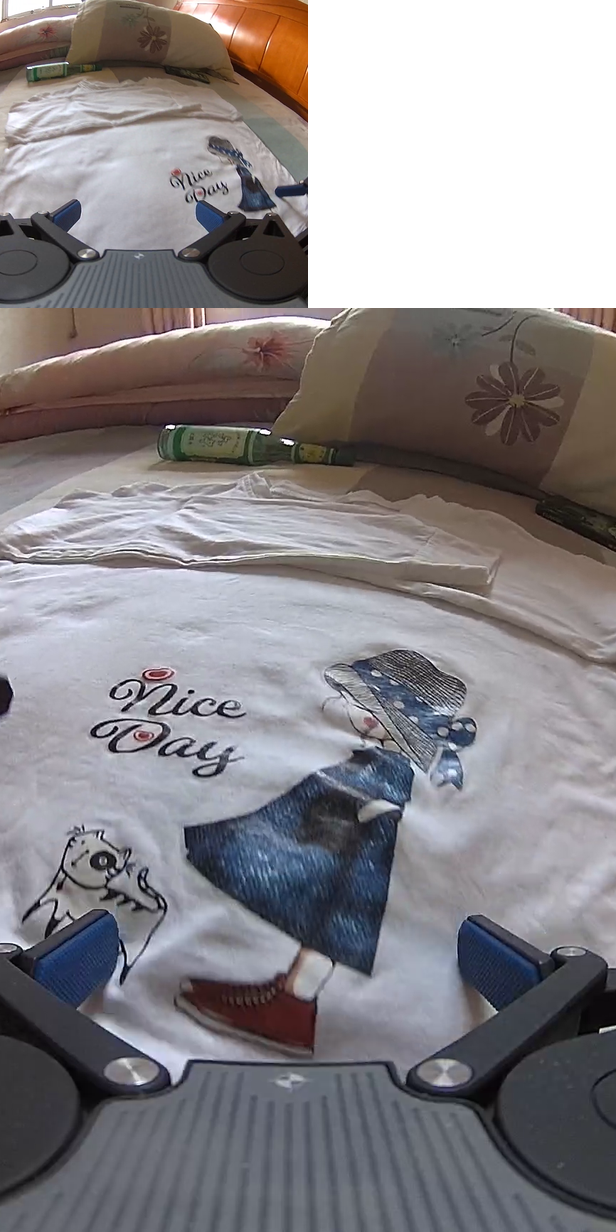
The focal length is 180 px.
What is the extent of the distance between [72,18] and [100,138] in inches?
27.62

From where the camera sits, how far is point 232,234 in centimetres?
7.2

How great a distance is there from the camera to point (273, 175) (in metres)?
0.26

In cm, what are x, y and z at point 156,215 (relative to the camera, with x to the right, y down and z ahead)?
(0.4, 6.6, 18.1)

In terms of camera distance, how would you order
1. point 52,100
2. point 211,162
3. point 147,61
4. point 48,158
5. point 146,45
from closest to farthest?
point 48,158
point 211,162
point 52,100
point 146,45
point 147,61

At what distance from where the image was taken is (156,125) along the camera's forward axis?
30.5cm

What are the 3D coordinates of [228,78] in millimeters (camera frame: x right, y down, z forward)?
(322, -319, 659)

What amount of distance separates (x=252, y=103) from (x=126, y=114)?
445mm

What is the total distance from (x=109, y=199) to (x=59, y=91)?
328mm

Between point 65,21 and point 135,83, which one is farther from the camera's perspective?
point 65,21

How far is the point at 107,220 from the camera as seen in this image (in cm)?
16.7

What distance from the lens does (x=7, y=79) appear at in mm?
423

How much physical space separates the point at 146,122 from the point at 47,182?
191 millimetres

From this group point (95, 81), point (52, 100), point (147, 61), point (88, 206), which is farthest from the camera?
point (147, 61)

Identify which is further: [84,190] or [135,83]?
[135,83]

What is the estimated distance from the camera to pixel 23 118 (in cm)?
26.6

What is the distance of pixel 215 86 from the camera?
55.6 cm

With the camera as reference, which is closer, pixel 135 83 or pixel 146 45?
pixel 135 83

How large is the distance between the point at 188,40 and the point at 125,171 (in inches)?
23.22

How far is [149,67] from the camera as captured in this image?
584 millimetres

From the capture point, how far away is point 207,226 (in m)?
0.12

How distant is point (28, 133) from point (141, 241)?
0.801 feet

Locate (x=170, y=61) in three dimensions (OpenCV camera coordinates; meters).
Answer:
(0.066, -0.340, 0.588)
